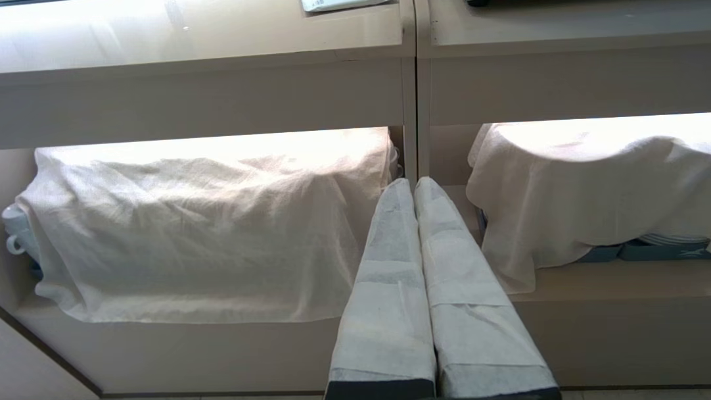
What distance separates the spot at x=127, y=117 from the camera (cm)? Answer in JSON.
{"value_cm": 54}
Depth estimate for the spot at x=305, y=391, please. Give it in cm. Answer in JSON.
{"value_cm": 106}
Can you see whether the spot at x=75, y=44 or the spot at x=537, y=30 is farther from the camera? Answer in JSON.
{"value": "spot at x=75, y=44"}
If you measured straight from the spot at x=175, y=369 to the spot at x=537, y=30 with a ruler, what would you get (cm)? Answer in JSON.
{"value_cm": 101}
Let me know the depth of the spot at x=656, y=387. Give it in cm. Answer in JSON.
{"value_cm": 99}
